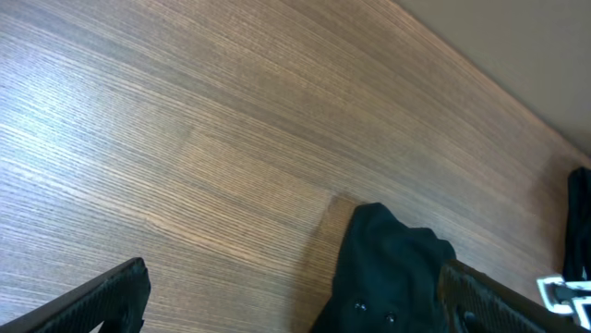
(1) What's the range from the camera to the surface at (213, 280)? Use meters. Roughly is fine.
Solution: 0.28 m
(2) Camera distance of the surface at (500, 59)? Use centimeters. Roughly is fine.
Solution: 43 cm
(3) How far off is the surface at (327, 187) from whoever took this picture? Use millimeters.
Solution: 337 mm
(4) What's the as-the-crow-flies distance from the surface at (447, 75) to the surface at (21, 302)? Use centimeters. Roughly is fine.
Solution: 53 cm
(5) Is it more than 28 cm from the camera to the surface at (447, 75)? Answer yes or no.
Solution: yes
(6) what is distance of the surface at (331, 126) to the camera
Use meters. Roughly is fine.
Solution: 0.35 m
